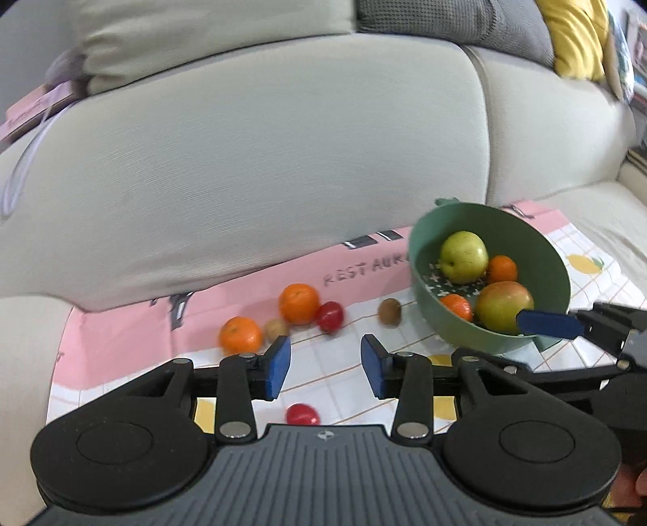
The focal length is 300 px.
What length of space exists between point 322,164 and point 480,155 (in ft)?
0.934

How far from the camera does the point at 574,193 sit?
54.5cm

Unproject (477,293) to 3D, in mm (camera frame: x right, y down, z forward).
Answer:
(193, 32, 352)

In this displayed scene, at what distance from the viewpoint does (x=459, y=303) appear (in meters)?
0.293

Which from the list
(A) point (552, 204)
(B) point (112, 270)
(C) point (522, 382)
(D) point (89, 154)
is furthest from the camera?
(A) point (552, 204)

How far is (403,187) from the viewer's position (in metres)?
0.431

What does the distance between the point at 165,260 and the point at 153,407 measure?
0.363 m

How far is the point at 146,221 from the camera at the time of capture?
34.0 centimetres

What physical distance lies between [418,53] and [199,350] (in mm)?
513

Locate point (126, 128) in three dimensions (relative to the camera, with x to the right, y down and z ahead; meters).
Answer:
(-0.254, -0.177, 0.290)

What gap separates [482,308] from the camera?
301mm

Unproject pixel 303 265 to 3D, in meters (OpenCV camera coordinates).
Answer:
(-0.032, -0.004, 0.407)

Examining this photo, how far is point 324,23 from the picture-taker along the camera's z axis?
13.13 inches

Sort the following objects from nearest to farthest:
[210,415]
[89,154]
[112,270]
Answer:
[210,415]
[89,154]
[112,270]

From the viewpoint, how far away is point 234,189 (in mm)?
360

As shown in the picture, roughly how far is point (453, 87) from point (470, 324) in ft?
1.241

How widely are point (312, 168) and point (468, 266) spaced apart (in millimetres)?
231

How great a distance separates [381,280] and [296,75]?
288 millimetres

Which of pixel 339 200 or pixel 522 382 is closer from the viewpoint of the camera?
pixel 522 382

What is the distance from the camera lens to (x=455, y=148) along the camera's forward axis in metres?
0.427

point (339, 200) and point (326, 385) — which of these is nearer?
point (326, 385)

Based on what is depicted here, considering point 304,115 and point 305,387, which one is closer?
point 305,387

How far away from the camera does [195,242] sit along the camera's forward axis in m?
0.375
